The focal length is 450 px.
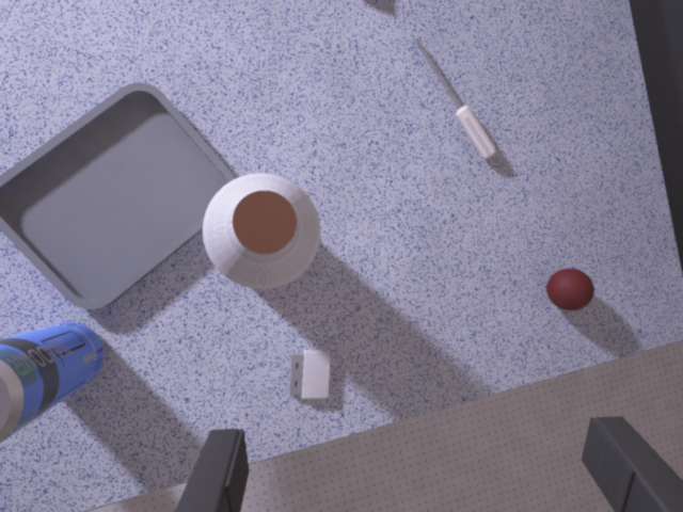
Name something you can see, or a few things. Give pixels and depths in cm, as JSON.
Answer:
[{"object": "screwdriver", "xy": [464, 114], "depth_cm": 41.0}, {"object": "plug", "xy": [310, 373], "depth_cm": 38.2}, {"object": "bottle", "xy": [261, 230], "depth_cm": 21.1}, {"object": "tray", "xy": [111, 195], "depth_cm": 36.1}, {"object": "can", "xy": [44, 370], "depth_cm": 25.9}, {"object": "ball", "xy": [570, 289], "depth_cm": 40.0}]

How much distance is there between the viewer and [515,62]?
1.430 feet

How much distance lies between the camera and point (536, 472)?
4.249 feet

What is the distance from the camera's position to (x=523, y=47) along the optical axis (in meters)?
0.44

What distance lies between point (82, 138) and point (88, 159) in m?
0.02

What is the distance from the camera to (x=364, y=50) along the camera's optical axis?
0.41 metres

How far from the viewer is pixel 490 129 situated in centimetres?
42.9

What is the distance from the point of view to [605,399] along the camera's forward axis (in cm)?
134.4

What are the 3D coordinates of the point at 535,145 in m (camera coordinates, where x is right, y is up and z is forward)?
(0.189, 0.108, 0.437)

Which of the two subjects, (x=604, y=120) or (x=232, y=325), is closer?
(x=232, y=325)

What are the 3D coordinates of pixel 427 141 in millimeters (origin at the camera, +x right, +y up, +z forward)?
(80, 107, 416)

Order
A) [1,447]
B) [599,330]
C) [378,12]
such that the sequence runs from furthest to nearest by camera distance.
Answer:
[599,330] > [378,12] > [1,447]

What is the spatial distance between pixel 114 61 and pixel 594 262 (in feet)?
1.56

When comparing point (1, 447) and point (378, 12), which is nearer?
point (1, 447)

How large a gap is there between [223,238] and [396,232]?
0.667 feet

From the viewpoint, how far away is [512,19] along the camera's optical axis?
0.44 m

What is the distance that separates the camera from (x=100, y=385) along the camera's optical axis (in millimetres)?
359

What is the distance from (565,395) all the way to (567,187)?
1089mm
